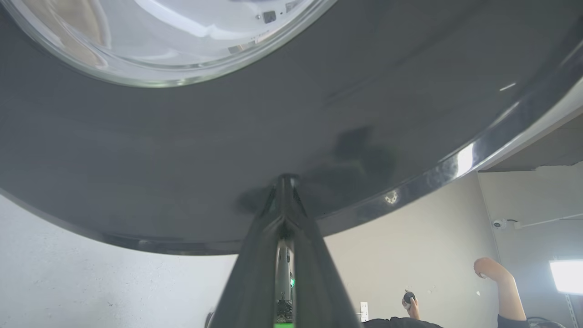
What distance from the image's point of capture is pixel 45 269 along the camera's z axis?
0.448 meters

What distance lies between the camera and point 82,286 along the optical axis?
53.0cm

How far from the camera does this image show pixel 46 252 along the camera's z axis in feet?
1.486

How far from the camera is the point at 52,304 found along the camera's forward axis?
0.454 m

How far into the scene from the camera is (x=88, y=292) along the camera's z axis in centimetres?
54.5

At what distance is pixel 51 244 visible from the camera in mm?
466

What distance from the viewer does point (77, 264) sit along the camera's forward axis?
52.2 cm

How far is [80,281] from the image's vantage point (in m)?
0.526
